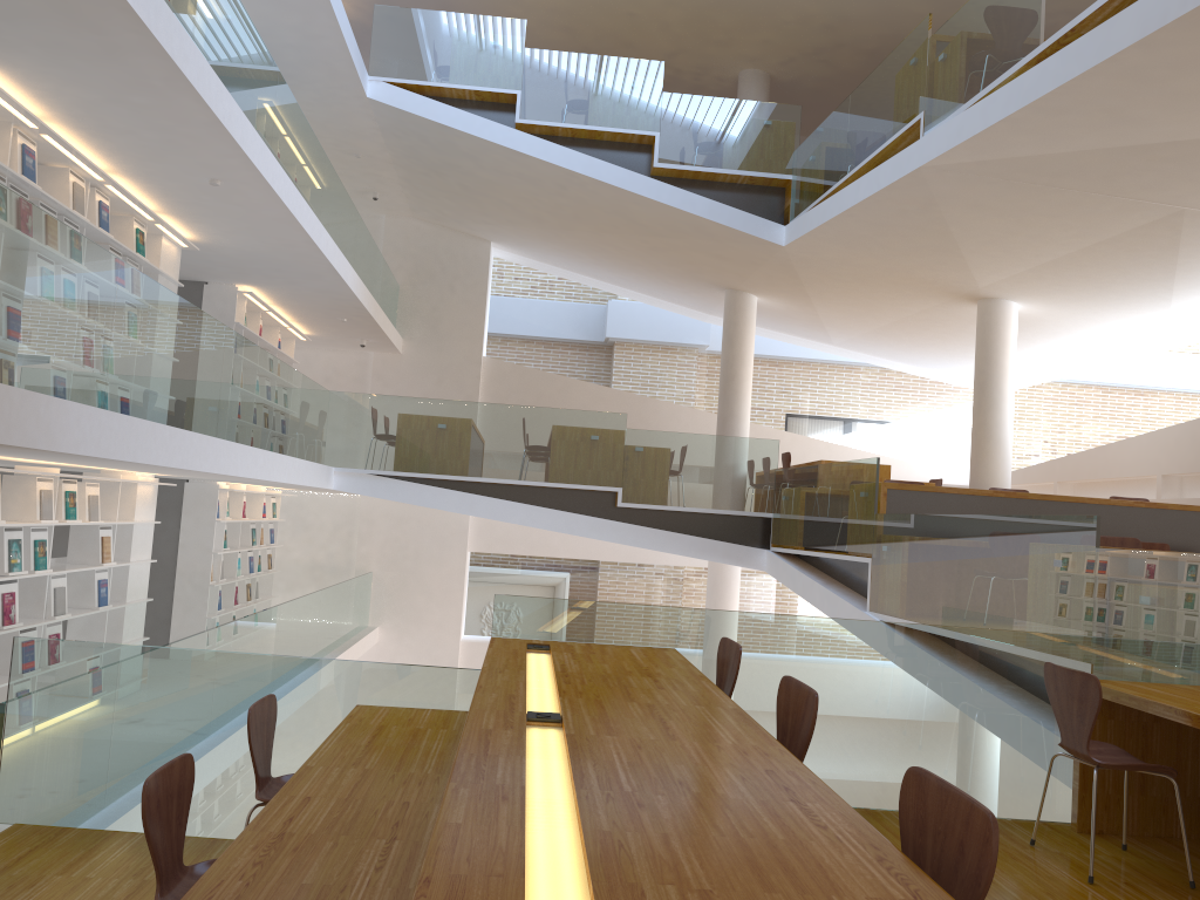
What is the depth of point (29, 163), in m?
6.295
